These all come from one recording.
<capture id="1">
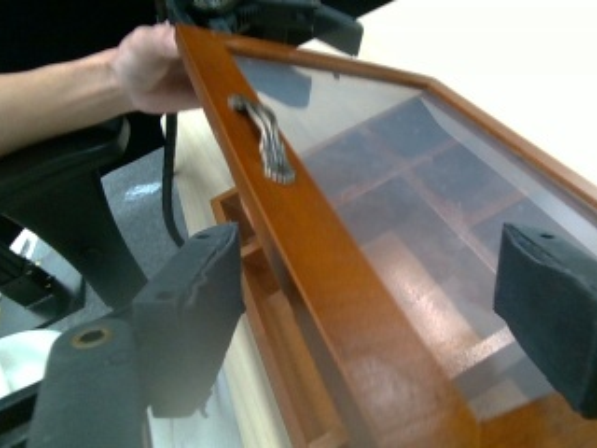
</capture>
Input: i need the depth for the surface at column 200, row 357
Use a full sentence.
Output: The surface at column 200, row 357 has a depth from the camera of 7.8 centimeters.
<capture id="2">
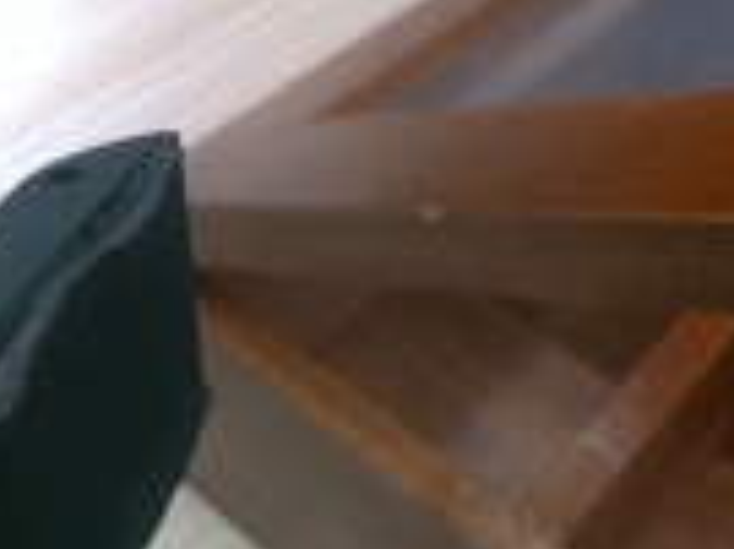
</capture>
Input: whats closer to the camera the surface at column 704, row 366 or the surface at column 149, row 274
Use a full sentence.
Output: In the comparison between the surface at column 704, row 366 and the surface at column 149, row 274, the closer to the camera is the surface at column 149, row 274.
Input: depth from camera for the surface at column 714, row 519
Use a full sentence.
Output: The camera is separated from the surface at column 714, row 519 by 20.0 centimeters.
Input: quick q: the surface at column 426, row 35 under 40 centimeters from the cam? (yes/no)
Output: yes
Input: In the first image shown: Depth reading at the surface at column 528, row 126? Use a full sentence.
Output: From the look of it, the surface at column 528, row 126 is 32.8 centimeters from the camera.
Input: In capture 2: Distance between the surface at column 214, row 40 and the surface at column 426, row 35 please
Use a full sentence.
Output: Measured in 3D, the distance from the surface at column 214, row 40 to the surface at column 426, row 35 is 10.6 centimeters.
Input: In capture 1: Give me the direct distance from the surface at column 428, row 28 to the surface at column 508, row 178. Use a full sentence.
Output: Taking depth into account, the surface at column 428, row 28 and the surface at column 508, row 178 are 33.0 centimeters apart.
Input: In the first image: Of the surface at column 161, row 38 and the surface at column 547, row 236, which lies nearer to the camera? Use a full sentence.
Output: Weighing the surface at column 161, row 38 against the surface at column 547, row 236 for camera distance, the nearer is the surface at column 547, row 236.
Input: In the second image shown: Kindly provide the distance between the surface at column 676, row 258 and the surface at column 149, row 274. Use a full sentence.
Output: As the crow flies, the surface at column 676, row 258 to the surface at column 149, row 274 is 3.8 centimeters.
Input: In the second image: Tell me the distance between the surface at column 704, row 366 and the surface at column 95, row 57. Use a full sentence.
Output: Taking depth into account, the surface at column 704, row 366 and the surface at column 95, row 57 are 17.3 centimeters apart.
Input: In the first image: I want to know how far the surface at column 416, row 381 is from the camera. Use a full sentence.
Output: Relative to the camera, the surface at column 416, row 381 sits at a depth of 10.2 centimeters.
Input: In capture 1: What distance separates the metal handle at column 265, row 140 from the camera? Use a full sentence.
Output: The distance between the lens and the metal handle at column 265, row 140 is 16.3 centimeters.
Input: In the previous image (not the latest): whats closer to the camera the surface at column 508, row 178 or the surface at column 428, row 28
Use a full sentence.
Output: Between the surface at column 508, row 178 and the surface at column 428, row 28, the one that comes first in depth is the surface at column 508, row 178.
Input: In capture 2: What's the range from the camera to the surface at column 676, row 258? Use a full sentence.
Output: The surface at column 676, row 258 is at a depth of 8.5 centimeters.
